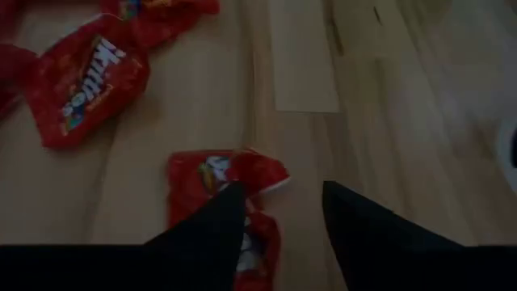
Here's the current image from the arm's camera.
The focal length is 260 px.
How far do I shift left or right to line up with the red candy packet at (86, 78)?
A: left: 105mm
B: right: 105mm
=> A
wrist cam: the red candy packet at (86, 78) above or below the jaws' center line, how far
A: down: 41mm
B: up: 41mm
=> B
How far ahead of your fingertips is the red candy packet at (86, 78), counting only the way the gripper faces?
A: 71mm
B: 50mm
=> B
